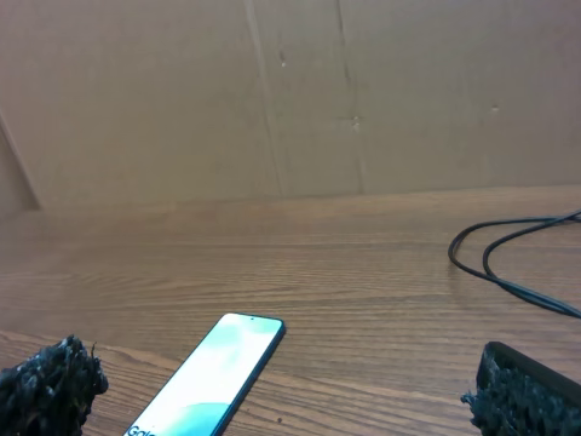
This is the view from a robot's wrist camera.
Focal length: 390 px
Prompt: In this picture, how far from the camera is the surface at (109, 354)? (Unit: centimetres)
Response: 41.3 centimetres.

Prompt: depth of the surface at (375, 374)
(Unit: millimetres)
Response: Maybe 319 millimetres.

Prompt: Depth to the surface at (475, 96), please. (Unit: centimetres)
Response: The camera is 53.1 centimetres from the surface at (475, 96).

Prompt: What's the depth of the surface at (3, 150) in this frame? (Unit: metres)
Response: Estimated at 0.948 metres.

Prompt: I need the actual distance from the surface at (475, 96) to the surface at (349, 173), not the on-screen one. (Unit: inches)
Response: Approximately 8.4 inches.

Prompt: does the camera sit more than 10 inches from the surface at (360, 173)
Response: yes

